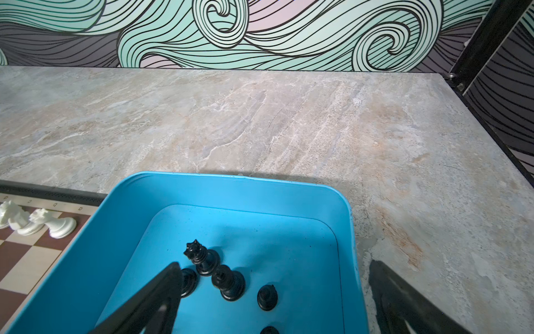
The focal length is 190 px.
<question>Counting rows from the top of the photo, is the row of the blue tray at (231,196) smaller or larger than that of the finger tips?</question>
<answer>Smaller</answer>
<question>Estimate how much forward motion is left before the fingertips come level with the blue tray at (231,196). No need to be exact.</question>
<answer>Approx. 80 mm</answer>
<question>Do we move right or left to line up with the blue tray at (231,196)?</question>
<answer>Left</answer>
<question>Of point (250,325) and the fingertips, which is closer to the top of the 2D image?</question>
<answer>The fingertips</answer>
